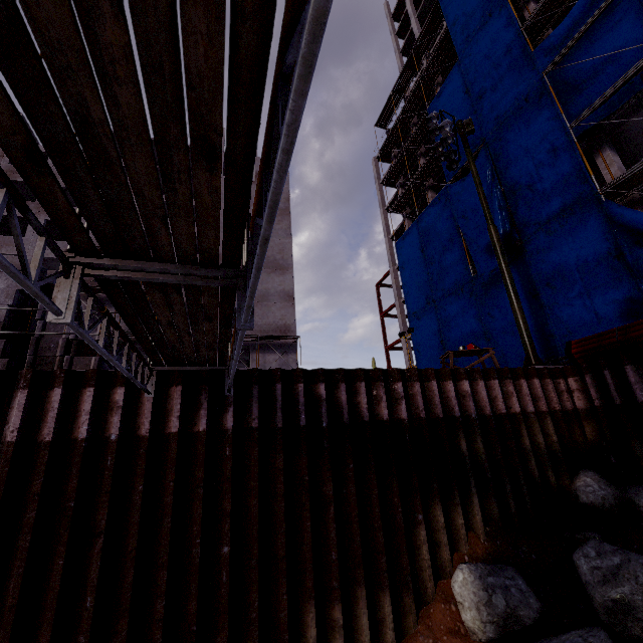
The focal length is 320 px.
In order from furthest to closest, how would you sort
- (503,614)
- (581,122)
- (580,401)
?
(581,122) > (580,401) > (503,614)

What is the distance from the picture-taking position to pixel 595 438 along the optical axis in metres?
8.83

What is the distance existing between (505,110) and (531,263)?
389 inches

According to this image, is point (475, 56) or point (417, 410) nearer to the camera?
point (417, 410)

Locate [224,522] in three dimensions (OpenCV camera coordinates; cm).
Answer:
(-176, 365, 582)

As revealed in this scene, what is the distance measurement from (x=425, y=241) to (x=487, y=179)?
23.2 feet

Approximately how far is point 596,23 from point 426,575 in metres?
23.7

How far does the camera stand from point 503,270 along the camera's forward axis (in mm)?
11742

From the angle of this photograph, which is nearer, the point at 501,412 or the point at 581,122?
the point at 501,412

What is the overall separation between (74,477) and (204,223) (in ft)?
18.3

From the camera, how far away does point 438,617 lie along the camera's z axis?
240 inches

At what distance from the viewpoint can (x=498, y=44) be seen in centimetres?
2016

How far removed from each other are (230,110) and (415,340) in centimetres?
2731

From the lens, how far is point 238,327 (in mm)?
3000

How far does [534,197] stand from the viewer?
17.4 metres

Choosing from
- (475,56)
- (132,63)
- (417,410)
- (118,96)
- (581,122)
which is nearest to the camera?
(132,63)

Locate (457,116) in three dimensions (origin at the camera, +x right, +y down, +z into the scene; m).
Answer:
(9.96, -15.04, 23.53)

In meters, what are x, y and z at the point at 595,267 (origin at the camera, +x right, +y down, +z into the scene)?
(12.31, -2.42, 14.45)

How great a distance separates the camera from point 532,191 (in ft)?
57.5

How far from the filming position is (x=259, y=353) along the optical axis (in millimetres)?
31500

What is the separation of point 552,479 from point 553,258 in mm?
12349

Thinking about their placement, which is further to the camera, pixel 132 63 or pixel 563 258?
pixel 563 258

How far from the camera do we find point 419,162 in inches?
1208
